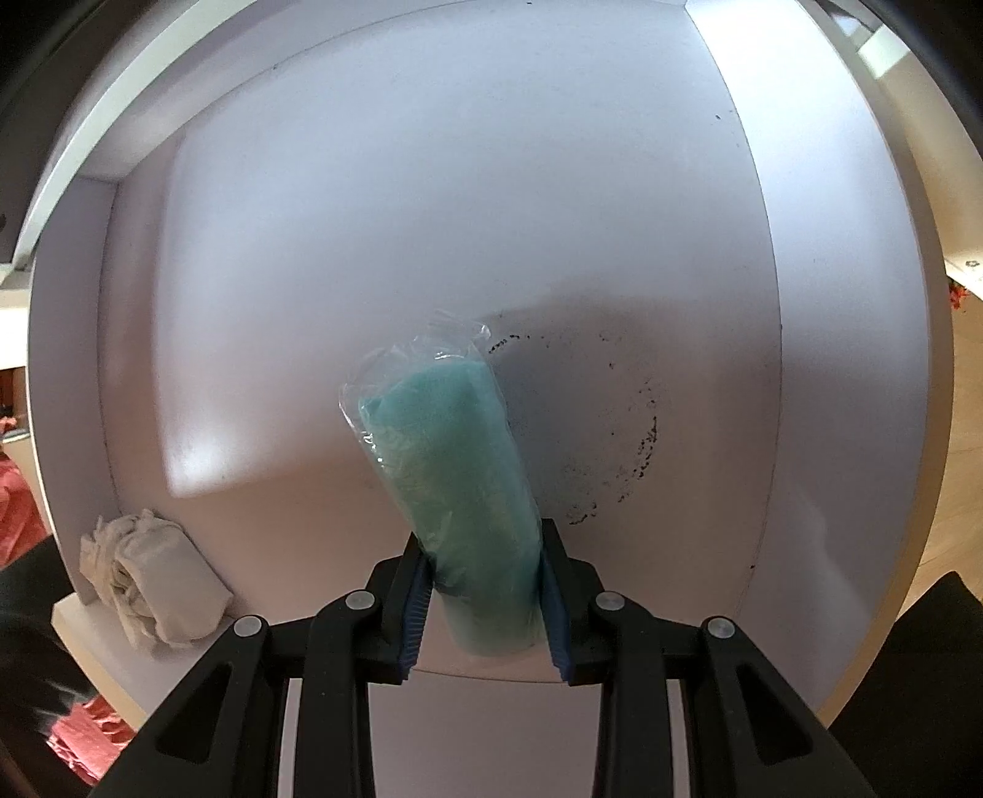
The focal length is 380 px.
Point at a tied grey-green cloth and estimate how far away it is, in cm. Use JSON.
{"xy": [442, 444], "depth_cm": 8.9}
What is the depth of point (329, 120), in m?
0.123
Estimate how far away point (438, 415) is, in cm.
8.8
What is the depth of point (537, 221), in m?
0.119
